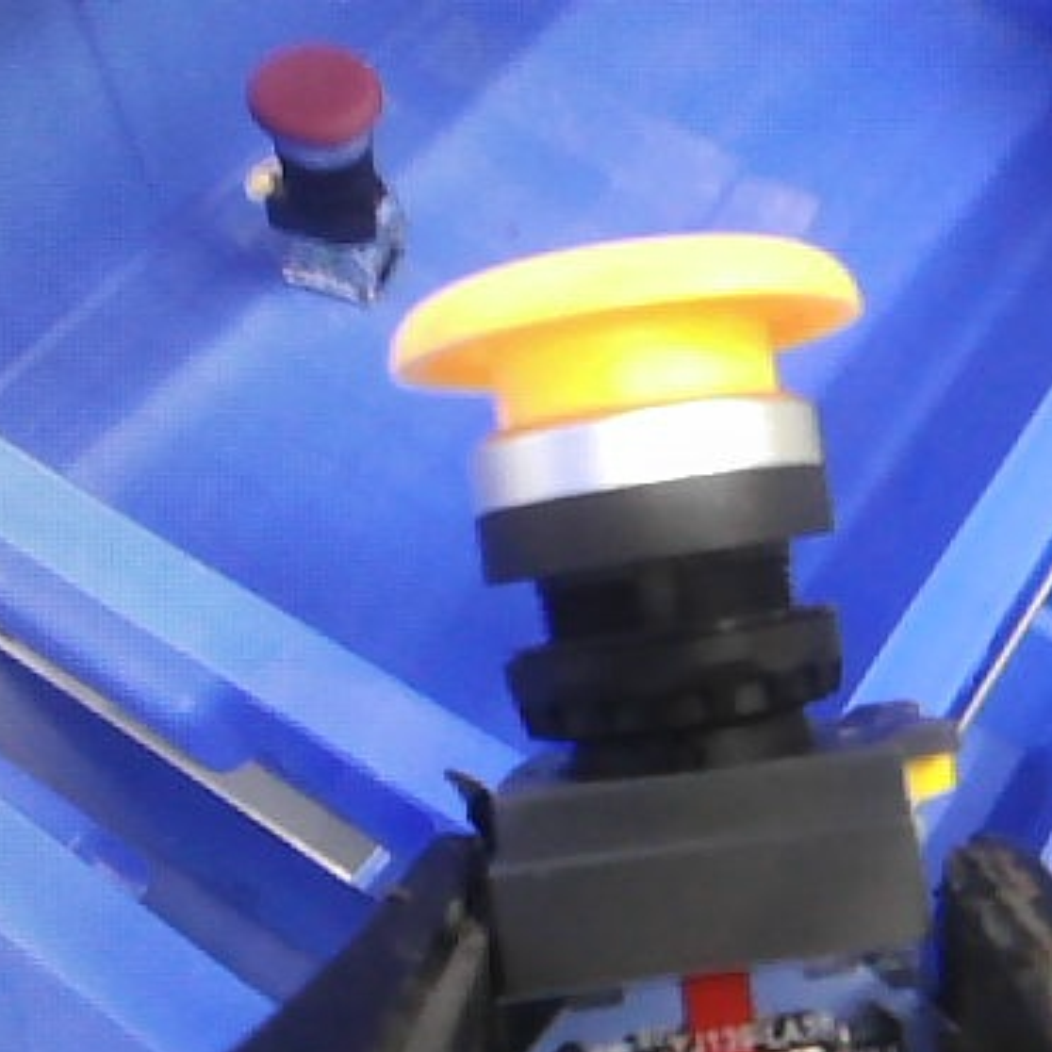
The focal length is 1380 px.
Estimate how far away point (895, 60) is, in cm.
53.6
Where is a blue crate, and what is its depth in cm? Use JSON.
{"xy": [142, 459], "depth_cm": 43.3}
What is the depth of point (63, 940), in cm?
20.9
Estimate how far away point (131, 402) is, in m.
0.44
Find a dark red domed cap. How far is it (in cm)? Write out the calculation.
Pixel: (312, 91)
Edge pixels: (249, 80), (379, 106)
Span in the image = sqrt((379 - 249)^2 + (106 - 80)^2) = 133 px
Real span: about 3.7 cm
Depth = focal length * real span / span in the image = 1380 * 3.7 / 133 = 38.4 cm
